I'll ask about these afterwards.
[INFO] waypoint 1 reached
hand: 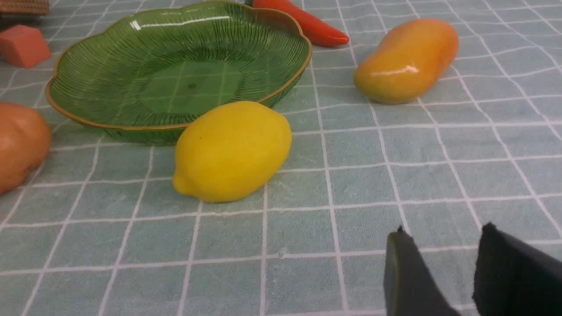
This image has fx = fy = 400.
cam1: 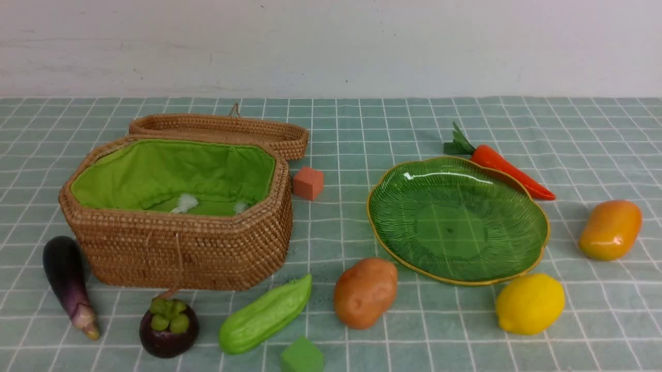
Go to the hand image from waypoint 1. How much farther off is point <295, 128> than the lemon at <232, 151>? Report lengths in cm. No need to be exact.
10 centimeters
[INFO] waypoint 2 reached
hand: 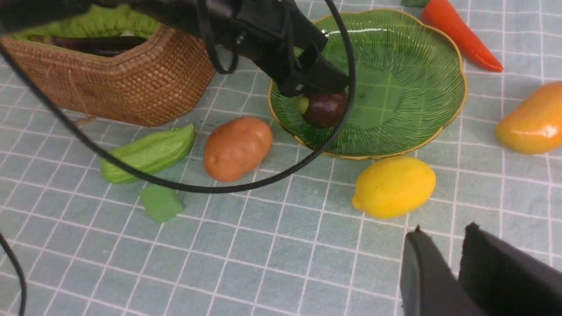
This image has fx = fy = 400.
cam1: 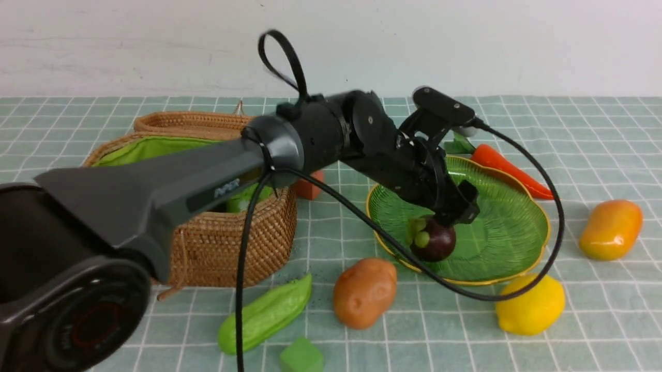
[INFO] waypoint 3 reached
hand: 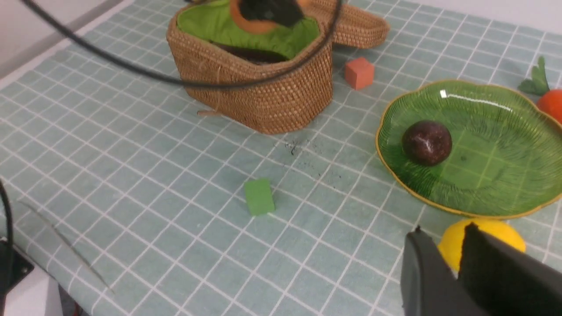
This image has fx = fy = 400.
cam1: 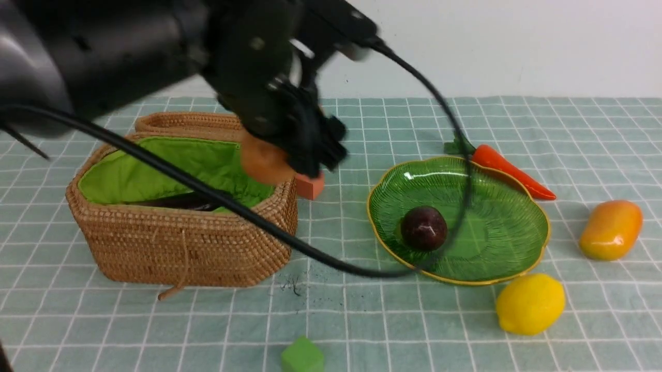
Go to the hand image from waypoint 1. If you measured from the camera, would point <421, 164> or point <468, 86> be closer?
point <421, 164>
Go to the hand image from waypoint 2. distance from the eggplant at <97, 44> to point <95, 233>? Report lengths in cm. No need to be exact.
28 centimeters
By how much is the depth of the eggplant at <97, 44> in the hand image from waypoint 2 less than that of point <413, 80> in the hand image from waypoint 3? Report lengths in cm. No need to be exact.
12 centimeters
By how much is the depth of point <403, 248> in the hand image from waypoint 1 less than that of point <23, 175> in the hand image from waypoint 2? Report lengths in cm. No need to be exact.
47 centimeters
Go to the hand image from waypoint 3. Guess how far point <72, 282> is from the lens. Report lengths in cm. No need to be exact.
51 centimeters
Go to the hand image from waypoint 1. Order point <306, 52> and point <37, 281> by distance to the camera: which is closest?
point <37, 281>
